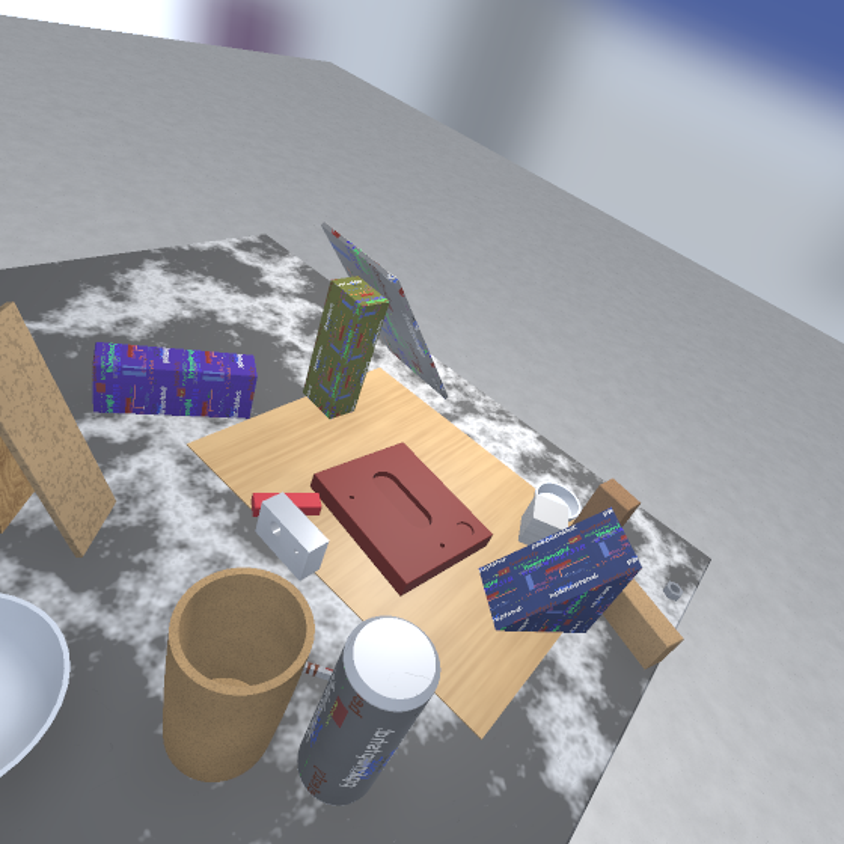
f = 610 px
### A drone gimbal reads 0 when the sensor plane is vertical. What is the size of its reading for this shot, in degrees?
36 degrees

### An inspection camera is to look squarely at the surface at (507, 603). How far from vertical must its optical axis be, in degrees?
47 degrees

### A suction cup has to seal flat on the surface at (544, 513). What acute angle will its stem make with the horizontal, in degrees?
89 degrees

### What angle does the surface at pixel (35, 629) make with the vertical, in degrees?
36 degrees

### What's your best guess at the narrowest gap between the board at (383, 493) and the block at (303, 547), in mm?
44 mm

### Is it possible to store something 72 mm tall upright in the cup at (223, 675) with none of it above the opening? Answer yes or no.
yes

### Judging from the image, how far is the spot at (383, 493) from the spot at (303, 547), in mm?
125 mm

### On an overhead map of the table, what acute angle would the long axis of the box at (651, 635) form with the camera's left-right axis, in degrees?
60 degrees

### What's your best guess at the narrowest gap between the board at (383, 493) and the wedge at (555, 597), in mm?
14 mm

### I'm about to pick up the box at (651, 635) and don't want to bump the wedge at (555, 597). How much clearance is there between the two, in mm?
16 mm

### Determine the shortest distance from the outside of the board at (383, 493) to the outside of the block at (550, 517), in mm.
38 mm

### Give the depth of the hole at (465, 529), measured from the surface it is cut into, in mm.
3 mm

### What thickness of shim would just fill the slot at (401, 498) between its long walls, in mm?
26 mm

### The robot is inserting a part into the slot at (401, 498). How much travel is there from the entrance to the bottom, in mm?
7 mm

